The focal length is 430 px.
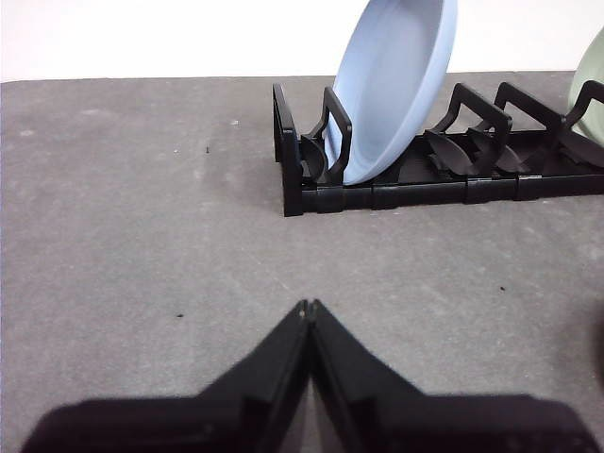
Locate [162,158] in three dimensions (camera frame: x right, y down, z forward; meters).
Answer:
(-0.154, -0.073, 0.452)

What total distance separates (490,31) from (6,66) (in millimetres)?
759

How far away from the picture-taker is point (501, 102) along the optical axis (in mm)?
453

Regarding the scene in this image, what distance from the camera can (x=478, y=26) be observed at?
69.9cm

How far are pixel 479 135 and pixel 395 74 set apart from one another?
131 mm

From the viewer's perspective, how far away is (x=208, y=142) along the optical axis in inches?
19.12

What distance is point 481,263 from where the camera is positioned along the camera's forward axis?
0.324m

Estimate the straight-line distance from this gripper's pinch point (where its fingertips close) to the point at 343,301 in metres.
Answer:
0.169

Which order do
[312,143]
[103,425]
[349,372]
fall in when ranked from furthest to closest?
[312,143] > [349,372] > [103,425]

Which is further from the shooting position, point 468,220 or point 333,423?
point 468,220

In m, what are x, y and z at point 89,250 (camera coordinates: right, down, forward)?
(-0.165, 0.018, 0.324)

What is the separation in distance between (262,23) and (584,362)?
23.96 inches

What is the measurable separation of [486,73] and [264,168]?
0.496 metres

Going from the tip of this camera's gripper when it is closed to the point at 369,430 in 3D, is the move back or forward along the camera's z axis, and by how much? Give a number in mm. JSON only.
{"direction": "back", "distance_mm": 66}

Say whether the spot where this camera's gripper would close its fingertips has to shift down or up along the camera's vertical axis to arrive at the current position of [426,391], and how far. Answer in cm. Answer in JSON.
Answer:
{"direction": "down", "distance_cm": 6.0}

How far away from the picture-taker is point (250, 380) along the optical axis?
8.4 centimetres

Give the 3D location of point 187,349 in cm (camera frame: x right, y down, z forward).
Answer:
(-7.1, 7.2, 25.3)

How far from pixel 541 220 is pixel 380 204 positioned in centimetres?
13.8

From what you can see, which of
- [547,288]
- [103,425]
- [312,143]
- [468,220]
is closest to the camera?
[103,425]

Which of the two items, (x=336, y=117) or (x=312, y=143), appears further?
(x=312, y=143)

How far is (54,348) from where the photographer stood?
25.1 centimetres

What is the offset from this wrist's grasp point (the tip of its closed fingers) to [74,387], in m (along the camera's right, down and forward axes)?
(-0.127, 0.056, 0.108)

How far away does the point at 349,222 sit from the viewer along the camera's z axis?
365 mm

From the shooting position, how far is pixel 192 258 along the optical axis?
320 mm

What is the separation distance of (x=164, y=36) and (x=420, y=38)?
1.460 feet

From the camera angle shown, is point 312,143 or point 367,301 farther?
point 312,143

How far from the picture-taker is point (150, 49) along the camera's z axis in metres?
0.658
